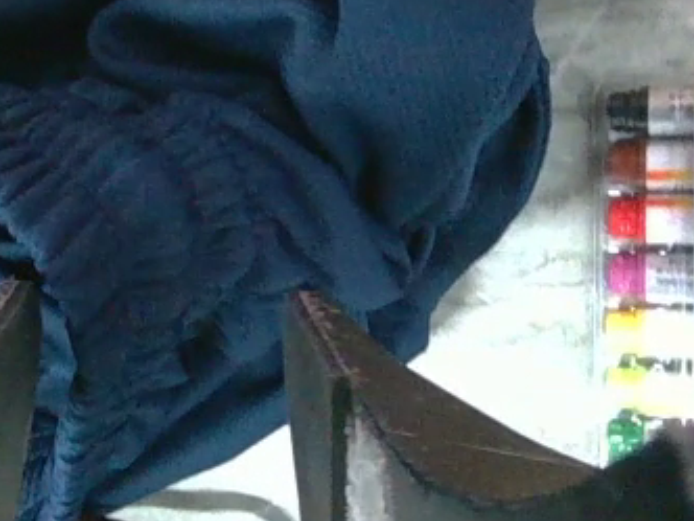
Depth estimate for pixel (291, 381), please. ~14.3 cm
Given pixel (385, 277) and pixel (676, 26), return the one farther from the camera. pixel (676, 26)
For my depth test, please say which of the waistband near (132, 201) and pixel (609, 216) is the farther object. pixel (609, 216)
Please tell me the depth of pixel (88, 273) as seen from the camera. ~14.3 cm
